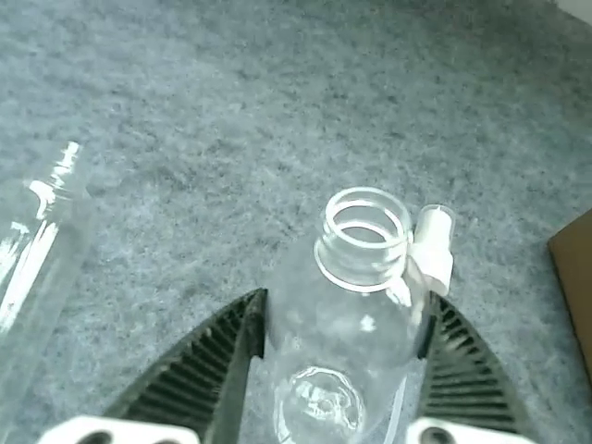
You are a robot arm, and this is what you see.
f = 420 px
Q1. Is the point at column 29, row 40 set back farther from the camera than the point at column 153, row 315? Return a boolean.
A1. True

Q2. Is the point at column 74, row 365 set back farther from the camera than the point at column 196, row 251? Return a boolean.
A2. False

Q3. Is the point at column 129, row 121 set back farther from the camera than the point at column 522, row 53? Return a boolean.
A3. False

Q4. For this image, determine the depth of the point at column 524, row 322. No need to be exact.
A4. Maybe 20 cm.

